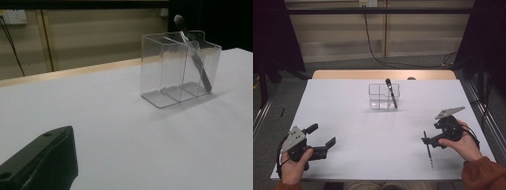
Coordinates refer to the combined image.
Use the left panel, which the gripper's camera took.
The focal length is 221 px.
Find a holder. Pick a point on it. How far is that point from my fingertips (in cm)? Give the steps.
Where the fingertips would meet: at (175, 134), depth ≈ 11.4 cm
Holder: at (180, 69), depth ≈ 33.3 cm
Ahead = object depth − fingertip depth = 33.3 − 11.4 = 21.9 cm
Right of the fingertips ≈ 2.6 cm
Down from the fingertips ≈ -8.4 cm
Straight-line distance = √(ahead² + right² + down²) = √(21.9² + 2.6² + (-8.4)²) = 23.6 cm
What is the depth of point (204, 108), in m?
0.362
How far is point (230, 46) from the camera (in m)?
1.288
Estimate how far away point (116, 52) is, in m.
1.654
